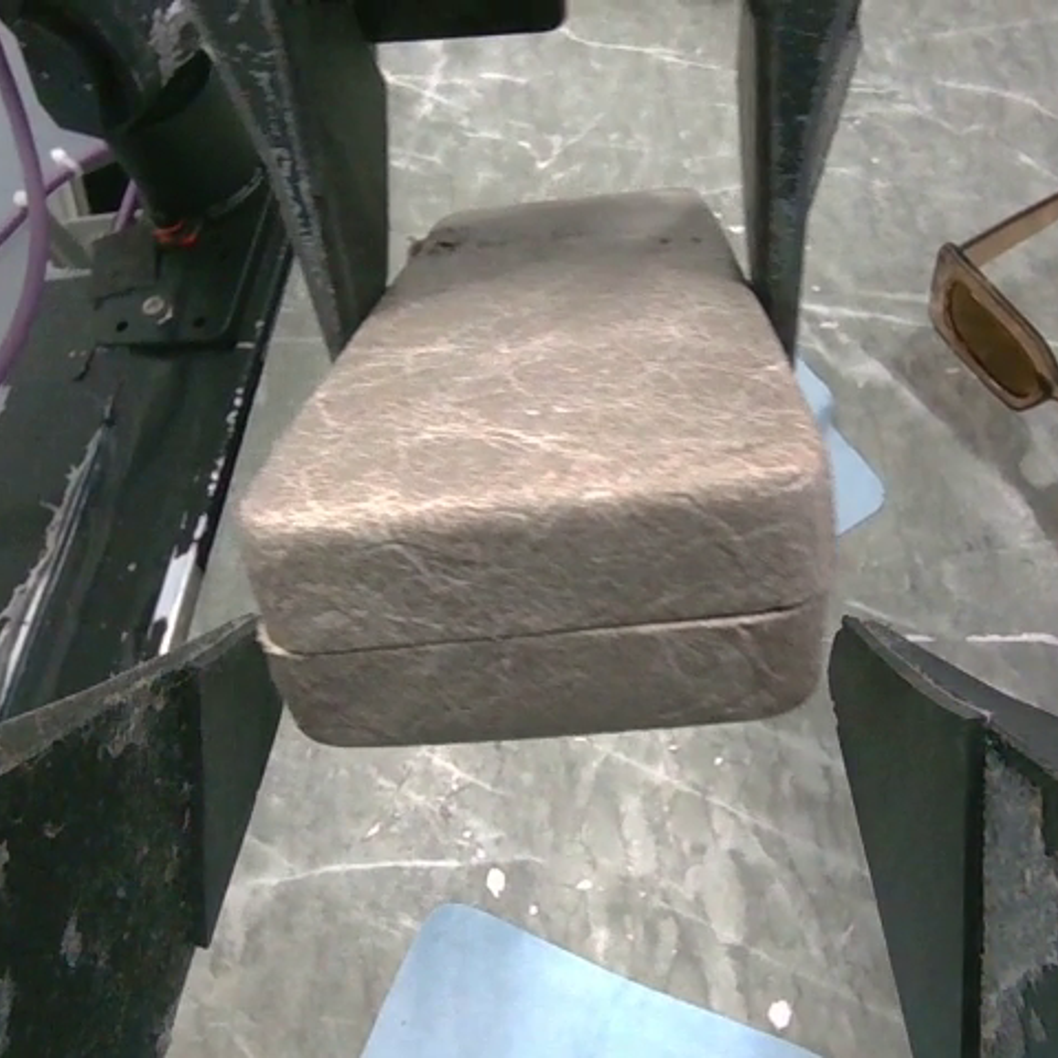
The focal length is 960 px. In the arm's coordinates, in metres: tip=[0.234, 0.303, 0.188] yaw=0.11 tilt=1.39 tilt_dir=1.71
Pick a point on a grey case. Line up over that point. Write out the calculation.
Grey case: pixel (538, 505)
Spot straight below the gripper: (555, 644)
Offset right in the image ~ 0.009 m
Offset up in the image ~ -0.008 m (as if seen from straight overhead; perspective puts the point's pixel above the landing spot)
Image right, in the arm's axes = (cos(yaw), sin(yaw)) = (cos(0.11), sin(0.11)) = (0.994, 0.110)
Image up, in the arm's axes = (-sin(yaw), cos(yaw)) = (-0.110, 0.994)
Move = offset right * image right + offset up * image up = 0.009 * (0.994, 0.110) + (-0.008) * (-0.110, 0.994) = (0.010, -0.007) m
Goal = tip + move = (0.234, 0.303) + (0.010, -0.007) = (0.244, 0.296) m
Distance to move = sqrt(0.010**2 + (-0.007)**2) = 0.012 m
Lined up before the move (within 0.02 m)? 0.012 < 0.02, so yes
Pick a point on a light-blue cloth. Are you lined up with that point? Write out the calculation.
Light-blue cloth: pixel (494, 997)
Spot straight below the gripper: (555, 644)
Offset right in the image ~ -0.053 m
Offset up in the image ~ -0.039 m
Image right, in the arm's axes = (cos(yaw), sin(yaw)) = (cos(0.11), sin(0.11)) = (0.994, 0.110)
Image up, in the arm's axes = (-sin(yaw), cos(yaw)) = (-0.110, 0.994)
Move = offset right * image right + offset up * image up = -0.053 * (0.994, 0.110) + (-0.039) * (-0.110, 0.994) = (-0.048, -0.045) m
Goal = tip + move = (0.234, 0.303) + (-0.048, -0.045) = (0.186, 0.258) m
Distance to move = sqrt((-0.048)**2 + (-0.045)**2) = 0.066 m
Lined up (within 0.02 m)? 0.066 >= 0.02, so no
